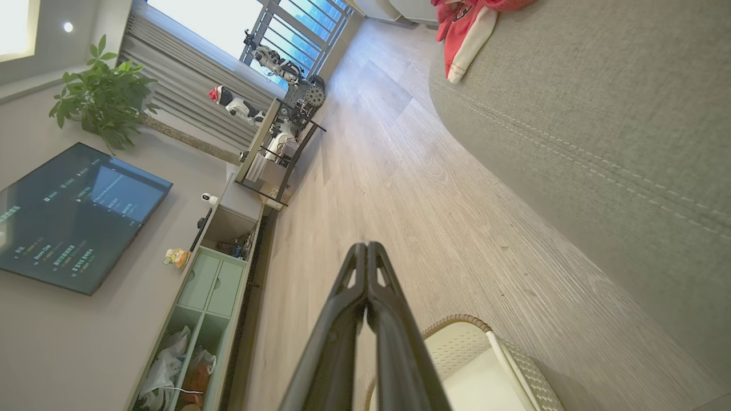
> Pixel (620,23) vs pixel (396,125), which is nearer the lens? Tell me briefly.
The nearer to the camera, of pixel (620,23) and pixel (396,125), is pixel (620,23).
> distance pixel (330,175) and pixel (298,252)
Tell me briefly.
The vector from pixel (330,175) to pixel (298,252) has a length of 1.7 ft.
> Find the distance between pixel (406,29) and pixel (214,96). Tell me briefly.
Pixel (406,29) and pixel (214,96) are 7.2 ft apart.
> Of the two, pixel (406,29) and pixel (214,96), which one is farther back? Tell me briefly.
Out of pixel (406,29) and pixel (214,96), the one further from the camera is pixel (214,96).
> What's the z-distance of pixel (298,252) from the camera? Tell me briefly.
Pixel (298,252) is at a depth of 5.6 ft.
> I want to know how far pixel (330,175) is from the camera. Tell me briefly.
The estimated depth of pixel (330,175) from the camera is 5.9 ft.
